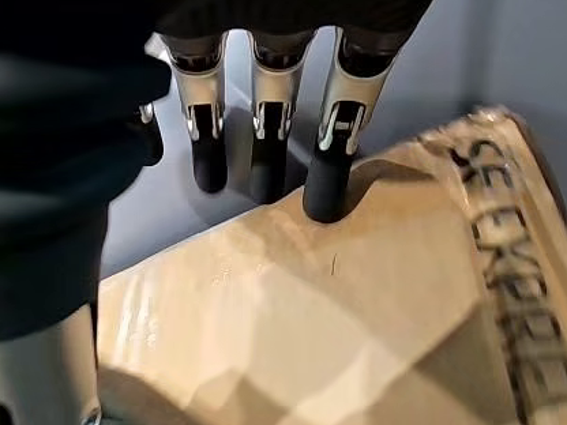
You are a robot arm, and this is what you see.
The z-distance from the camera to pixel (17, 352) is 6.3 centimeters.
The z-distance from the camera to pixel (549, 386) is 11.3 centimeters.
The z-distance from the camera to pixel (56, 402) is 7.2 centimeters.
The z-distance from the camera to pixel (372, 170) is 16.2 centimeters.
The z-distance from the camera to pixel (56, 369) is 6.9 centimeters.
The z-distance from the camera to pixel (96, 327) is 7.5 centimeters.
